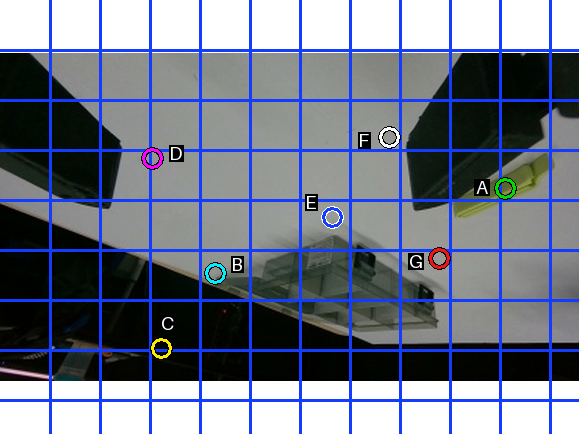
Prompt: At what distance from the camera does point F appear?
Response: Depth: 187 mm.

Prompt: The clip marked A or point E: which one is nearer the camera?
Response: Should be the clip marked A.

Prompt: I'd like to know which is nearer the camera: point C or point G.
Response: Point G, it seems.

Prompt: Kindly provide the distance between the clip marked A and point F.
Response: 85 mm or so.

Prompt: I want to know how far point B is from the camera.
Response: I'd say 472 mm.

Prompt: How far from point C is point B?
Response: It's about 926 mm.

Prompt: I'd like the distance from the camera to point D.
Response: Maybe 248 mm.

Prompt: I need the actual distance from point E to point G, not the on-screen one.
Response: Roughly 126 mm in a straight line.

